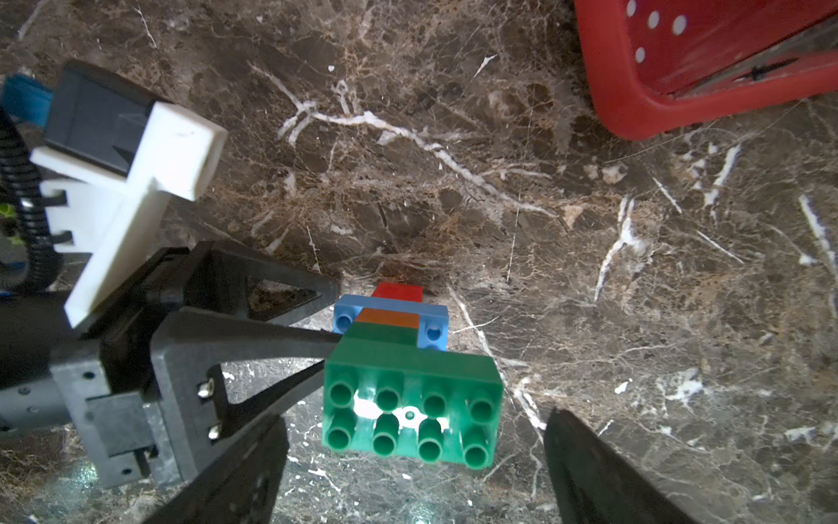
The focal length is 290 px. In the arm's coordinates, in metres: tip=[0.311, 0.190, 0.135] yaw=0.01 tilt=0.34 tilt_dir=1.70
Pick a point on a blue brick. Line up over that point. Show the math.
Blue brick: at (432, 313)
Spot straight below the gripper: (420, 410)
Gap right in the image ≈ 0.004 m
Gap up in the image ≈ 0.013 m
Image right, in the arm's axes = (cos(yaw), sin(yaw)) = (cos(0.01), sin(0.01)) = (1.000, 0.010)
Image up, in the arm's axes = (-sin(yaw), cos(yaw)) = (-0.010, 1.000)
Move = gap right × image right + gap up × image up = 0.004 × (1.000, 0.010) + 0.013 × (-0.010, 1.000) = (0.004, 0.013) m
Goal = tip + move = (0.311, 0.190) + (0.004, 0.013) = (0.315, 0.203) m
Length of the move = √(0.004² + 0.013²) = 0.014 m
Lined up before the move (within 0.02 m)? 0.014 < 0.02, so yes
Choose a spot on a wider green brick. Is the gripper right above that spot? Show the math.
Wider green brick: at (408, 401)
Spot straight below the gripper: (420, 410)
Gap right in the image ≈ -0.004 m
Gap up in the image ≈ 0.002 m
Image right, in the arm's axes = (cos(yaw), sin(yaw)) = (cos(0.01), sin(0.01)) = (1.000, 0.010)
Image up, in the arm's axes = (-sin(yaw), cos(yaw)) = (-0.010, 1.000)
Move = gap right × image right + gap up × image up = -0.004 × (1.000, 0.010) + 0.002 × (-0.010, 1.000) = (-0.004, 0.002) m
Goal = tip + move = (0.311, 0.190) + (-0.004, 0.002) = (0.307, 0.192) m
Length of the move = √((-0.004)² + 0.002²) = 0.004 m
Lined up (within 0.02 m)? 0.004 < 0.02, so yes
